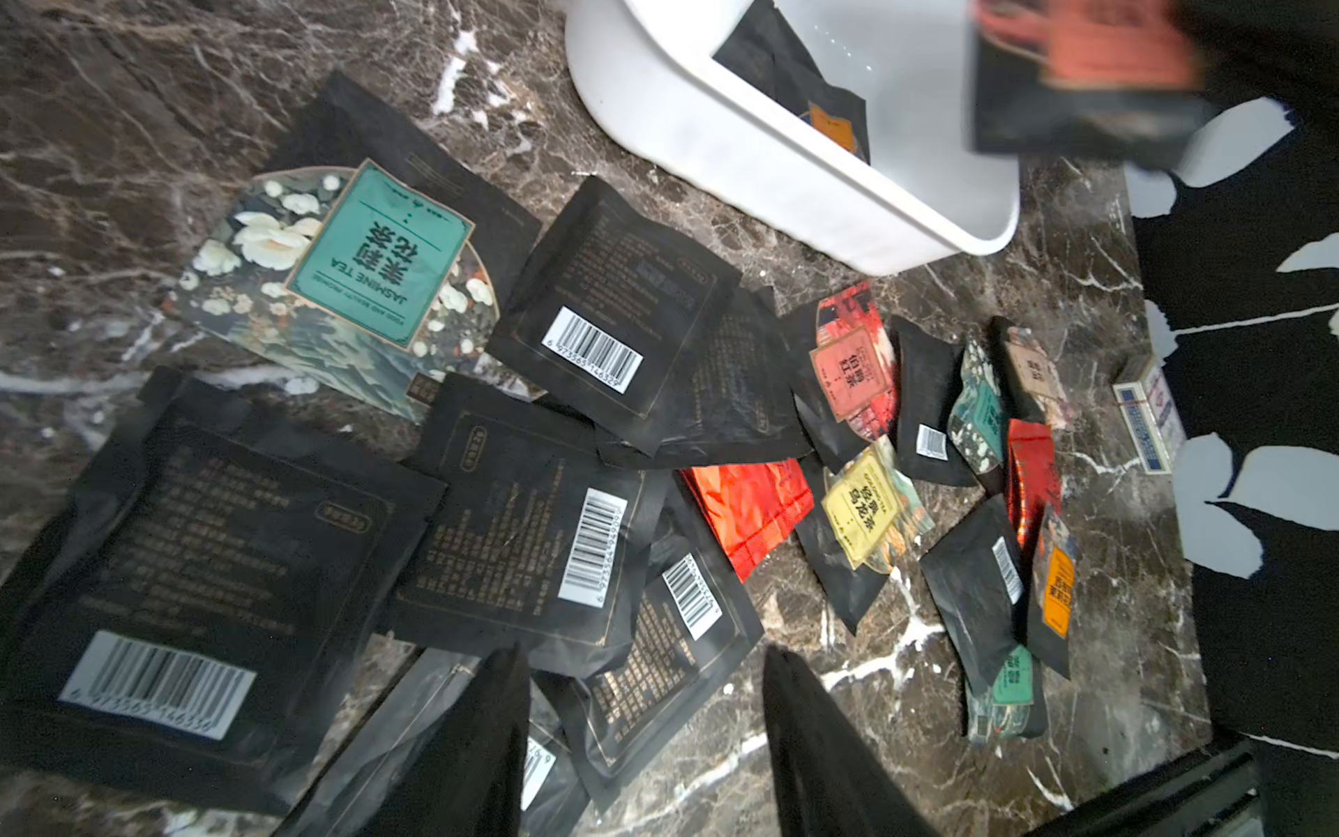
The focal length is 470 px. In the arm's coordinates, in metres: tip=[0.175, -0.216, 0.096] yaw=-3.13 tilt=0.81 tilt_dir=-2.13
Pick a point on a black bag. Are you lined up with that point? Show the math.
Black bag: at (192, 597)
Spot straight below the gripper: (548, 603)
Gap right in the picture ~ -0.093 m
Gap up in the picture ~ 0.009 m
Picture right, in the arm's axes = (cos(yaw), sin(yaw)) = (cos(-3.13), sin(-3.13)) = (-1.000, -0.012)
Picture up, in the arm's axes = (-sin(yaw), cos(yaw)) = (0.012, -1.000)
Move = gap right * picture right + gap up * picture up = -0.093 * (-1.000, -0.012) + 0.009 * (0.012, -1.000) = (0.093, -0.008) m
New position = tip + move = (0.175, -0.216) + (0.093, -0.008) = (0.268, -0.224) m
Distance to move = sqrt(0.093**2 + (-0.008)**2) = 0.093 m
Lined up (within 0.02 m)? 0.093 >= 0.02, so no
